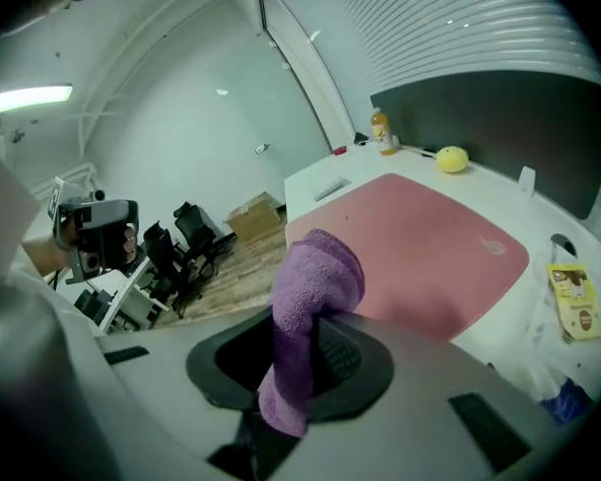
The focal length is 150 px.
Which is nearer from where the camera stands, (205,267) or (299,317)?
(299,317)

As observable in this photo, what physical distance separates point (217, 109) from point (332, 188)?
2137 mm

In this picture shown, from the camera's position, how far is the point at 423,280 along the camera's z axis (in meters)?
0.192

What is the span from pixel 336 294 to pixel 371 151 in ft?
2.658

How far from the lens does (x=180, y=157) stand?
5.758 feet

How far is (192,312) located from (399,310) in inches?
87.55

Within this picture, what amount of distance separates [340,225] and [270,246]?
5.332 ft

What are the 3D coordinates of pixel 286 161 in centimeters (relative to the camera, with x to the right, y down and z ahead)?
(-18.6, -109.2, 197.5)

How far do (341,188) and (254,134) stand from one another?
185.6 centimetres

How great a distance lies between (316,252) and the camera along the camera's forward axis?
0.325ft

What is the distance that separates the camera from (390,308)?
192 mm

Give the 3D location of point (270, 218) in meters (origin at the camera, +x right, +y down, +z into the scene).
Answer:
(-0.428, -0.312, 2.156)

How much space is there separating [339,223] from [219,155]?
2.232 meters

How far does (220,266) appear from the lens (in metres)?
2.116

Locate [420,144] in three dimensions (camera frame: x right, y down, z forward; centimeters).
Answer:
(44.7, -34.7, 42.6)

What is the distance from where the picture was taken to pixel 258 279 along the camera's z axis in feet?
5.108

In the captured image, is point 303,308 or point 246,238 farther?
point 246,238

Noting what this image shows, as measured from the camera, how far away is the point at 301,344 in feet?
0.289

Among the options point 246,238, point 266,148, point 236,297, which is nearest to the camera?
point 236,297

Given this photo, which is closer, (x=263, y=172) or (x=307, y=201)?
(x=307, y=201)

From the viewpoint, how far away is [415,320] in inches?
6.47

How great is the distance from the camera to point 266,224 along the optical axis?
7.200 ft

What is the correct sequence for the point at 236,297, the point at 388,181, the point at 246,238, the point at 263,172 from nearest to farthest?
the point at 388,181 → the point at 236,297 → the point at 263,172 → the point at 246,238
